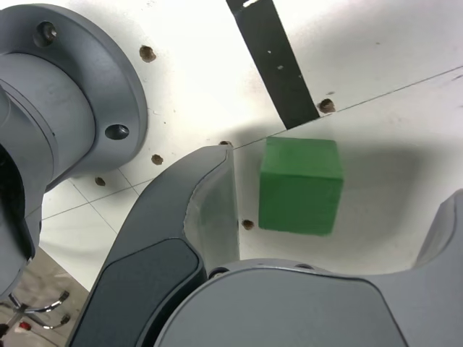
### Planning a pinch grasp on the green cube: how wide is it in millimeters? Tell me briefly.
The width of the green cube is 40 mm.

